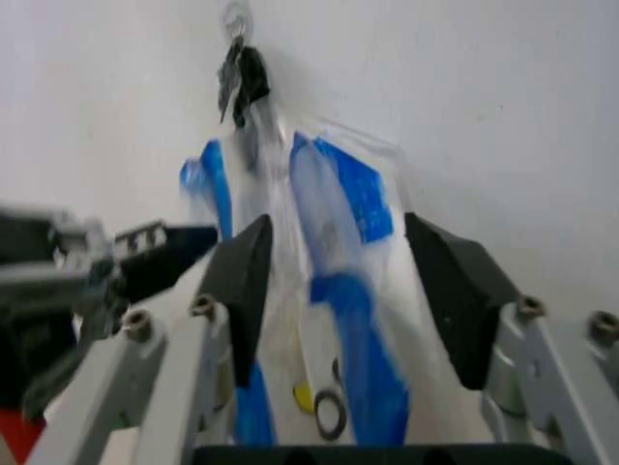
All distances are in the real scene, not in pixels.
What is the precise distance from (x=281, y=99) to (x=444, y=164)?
186 millimetres

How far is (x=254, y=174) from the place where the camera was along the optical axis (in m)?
0.371

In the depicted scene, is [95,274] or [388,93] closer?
[95,274]

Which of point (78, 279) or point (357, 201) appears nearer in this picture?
point (78, 279)

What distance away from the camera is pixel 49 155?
520mm

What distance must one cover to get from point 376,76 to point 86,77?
1.362 ft

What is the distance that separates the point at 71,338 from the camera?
15.2cm

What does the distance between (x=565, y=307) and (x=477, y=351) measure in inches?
12.35

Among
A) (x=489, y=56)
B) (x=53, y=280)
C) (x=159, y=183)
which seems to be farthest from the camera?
(x=159, y=183)

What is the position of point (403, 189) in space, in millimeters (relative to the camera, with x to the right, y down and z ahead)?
(107, -38, 340)

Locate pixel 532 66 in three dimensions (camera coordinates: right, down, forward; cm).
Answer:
(20.4, -11.5, 27.8)

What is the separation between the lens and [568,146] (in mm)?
284

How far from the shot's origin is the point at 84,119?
0.474 meters

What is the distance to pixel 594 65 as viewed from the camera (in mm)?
264

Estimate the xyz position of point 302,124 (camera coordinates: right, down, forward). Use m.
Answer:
(-0.004, -0.095, 0.357)

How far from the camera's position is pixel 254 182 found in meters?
0.372

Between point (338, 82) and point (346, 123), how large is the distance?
3.4cm

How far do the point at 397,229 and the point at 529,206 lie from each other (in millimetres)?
131

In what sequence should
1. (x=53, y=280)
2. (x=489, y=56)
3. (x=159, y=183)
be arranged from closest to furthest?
1. (x=53, y=280)
2. (x=489, y=56)
3. (x=159, y=183)

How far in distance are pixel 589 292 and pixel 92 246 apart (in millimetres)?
416

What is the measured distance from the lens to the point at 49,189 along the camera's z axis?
54.2cm

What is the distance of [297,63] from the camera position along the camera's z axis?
348mm

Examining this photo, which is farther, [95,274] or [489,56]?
[489,56]
